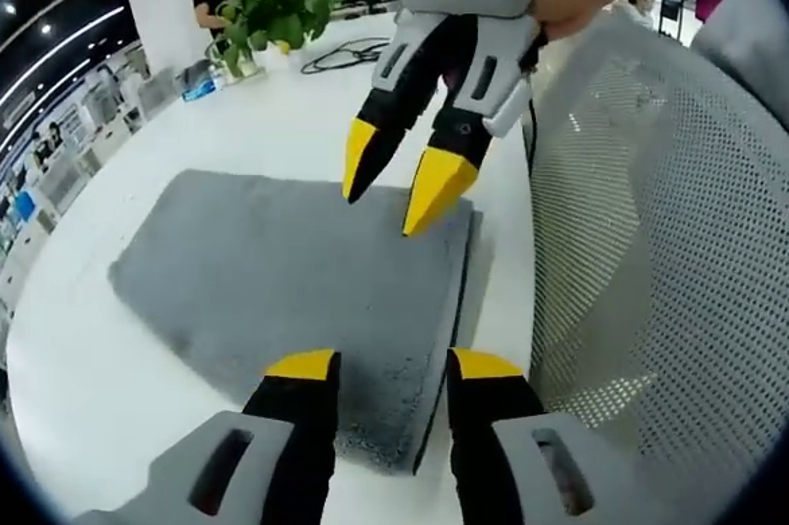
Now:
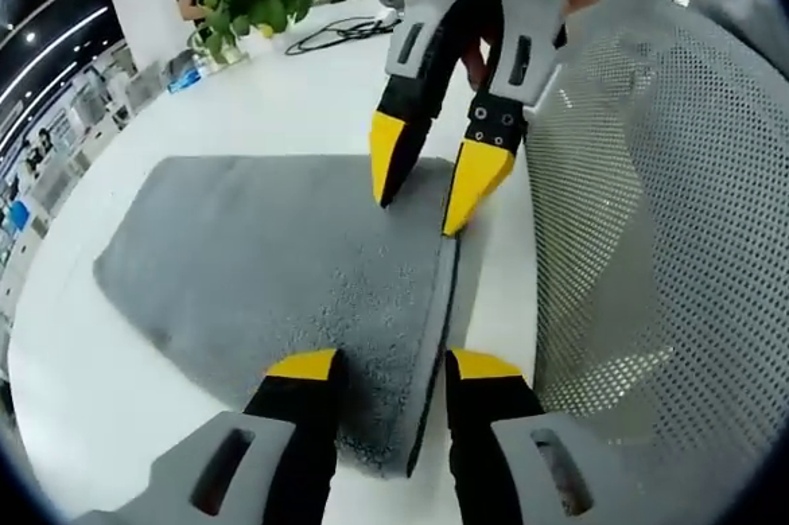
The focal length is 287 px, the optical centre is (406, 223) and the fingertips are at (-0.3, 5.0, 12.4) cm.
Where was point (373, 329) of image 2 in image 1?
[385, 339]
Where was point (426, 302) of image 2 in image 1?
[436, 321]
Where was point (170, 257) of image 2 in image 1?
[187, 266]
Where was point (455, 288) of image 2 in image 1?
[462, 302]
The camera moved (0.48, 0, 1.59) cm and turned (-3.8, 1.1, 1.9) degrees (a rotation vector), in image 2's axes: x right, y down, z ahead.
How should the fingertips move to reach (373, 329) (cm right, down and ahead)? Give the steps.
Match in image 1: (385, 339)
Lens distortion: too large to triangulate
Depth by eye ≈ 13.4 cm
Right of the camera ≈ -1.6 cm
Down from the camera ≈ 5.3 cm
Offset = (right, down, depth) − fingertips = (-1.6, 5.3, 13.4) − (-0.3, 5.0, 12.4) = (-1.3, 0.3, 1.0) cm
Between the fingers? maybe
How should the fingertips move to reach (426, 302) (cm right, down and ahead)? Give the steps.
Match in image 1: (436, 321)
Lens distortion: too large to triangulate
Depth by eye ≈ 14.1 cm
Right of the camera = (x − centre x) × depth ÷ focal length = (426 − 406) × 14.1 ÷ 287 = 1.0 cm
Down from the camera = (y − centre y) × depth ÷ focal length = (302 − 223) × 14.1 ÷ 287 = 3.9 cm
Offset = (right, down, depth) − fingertips = (1.0, 3.9, 14.1) − (-0.3, 5.0, 12.4) = (1.3, -1.1, 1.7) cm
Between the fingers? no
